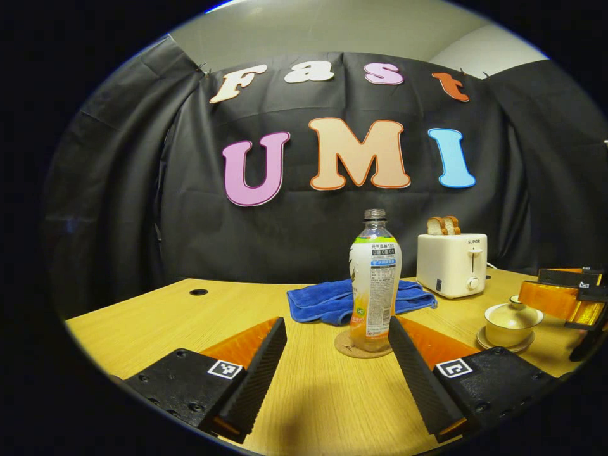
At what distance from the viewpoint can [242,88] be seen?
0.882 meters

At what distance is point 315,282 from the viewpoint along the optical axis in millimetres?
787

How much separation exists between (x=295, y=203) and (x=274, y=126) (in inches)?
16.80

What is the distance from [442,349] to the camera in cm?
7.1

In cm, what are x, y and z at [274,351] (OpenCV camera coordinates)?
(-2.2, 8.7, 10.5)

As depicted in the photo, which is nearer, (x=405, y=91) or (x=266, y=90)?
(x=405, y=91)

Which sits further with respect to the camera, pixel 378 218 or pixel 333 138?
pixel 333 138

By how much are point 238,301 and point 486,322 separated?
1.890 feet

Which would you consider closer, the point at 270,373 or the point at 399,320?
the point at 270,373

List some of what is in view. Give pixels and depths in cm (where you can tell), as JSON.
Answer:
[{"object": "pale wooden table", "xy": [142, 323]}, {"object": "round cork coaster", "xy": [347, 346], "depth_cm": 25.1}]

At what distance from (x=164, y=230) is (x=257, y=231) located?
1.652 feet

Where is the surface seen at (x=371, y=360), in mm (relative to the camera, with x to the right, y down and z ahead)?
(83, 207, 211)

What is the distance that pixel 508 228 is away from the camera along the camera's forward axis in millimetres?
575

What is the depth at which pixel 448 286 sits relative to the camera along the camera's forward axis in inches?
15.35

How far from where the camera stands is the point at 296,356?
0.239 meters

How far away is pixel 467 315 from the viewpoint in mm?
271

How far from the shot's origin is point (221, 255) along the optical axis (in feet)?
2.783

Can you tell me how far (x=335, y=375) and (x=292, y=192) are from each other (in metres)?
0.717
